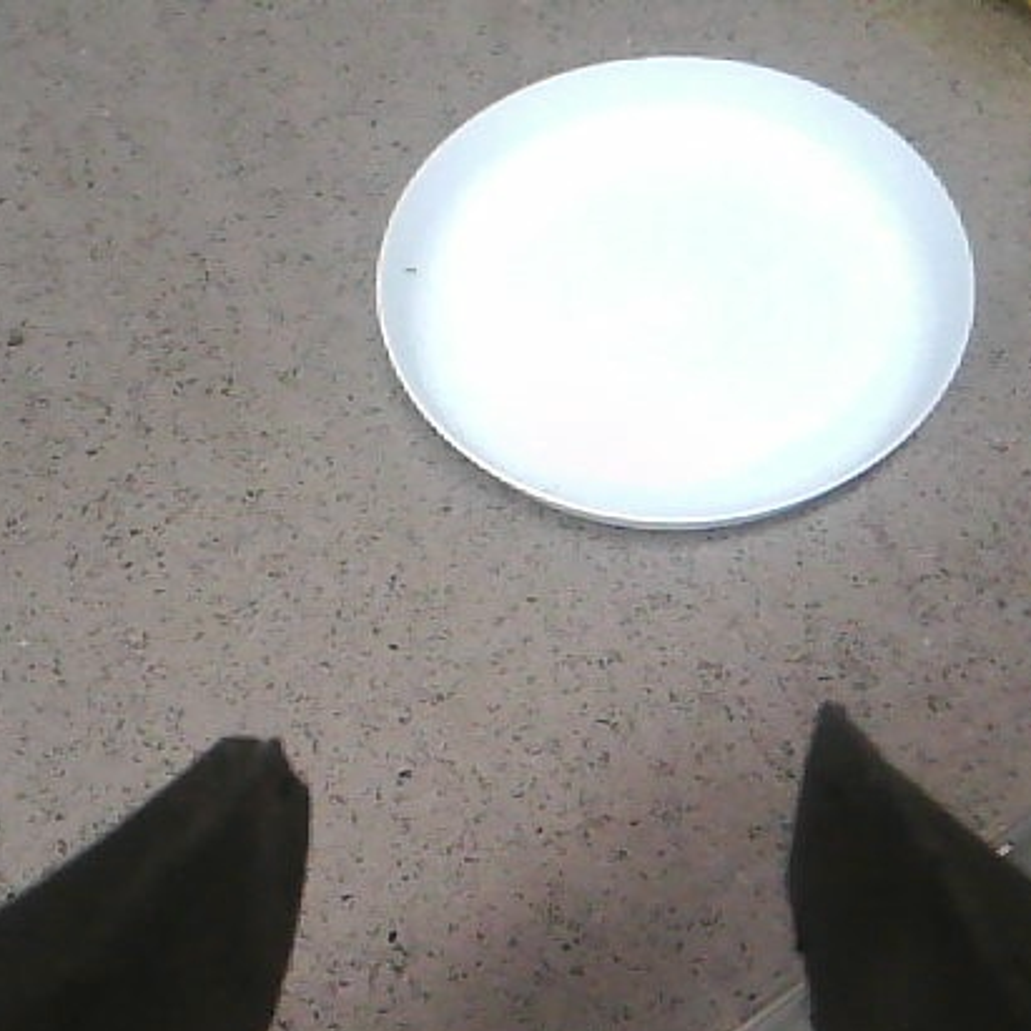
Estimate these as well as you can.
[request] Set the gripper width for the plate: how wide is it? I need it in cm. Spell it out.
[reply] Eighteen centimetres
